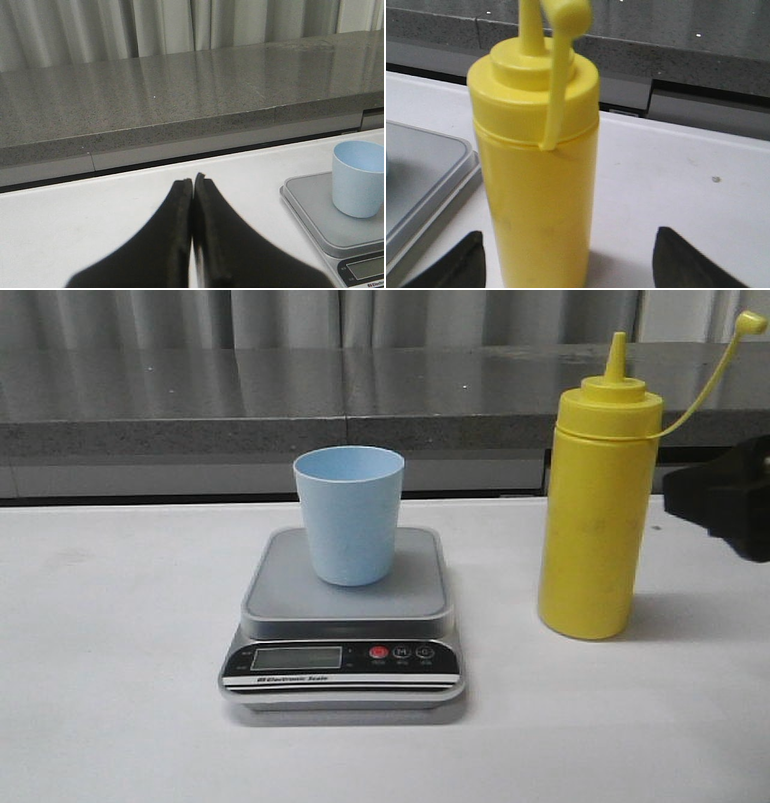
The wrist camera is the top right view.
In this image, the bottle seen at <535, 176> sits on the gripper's left.
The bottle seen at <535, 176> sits 15.9 cm from the camera.
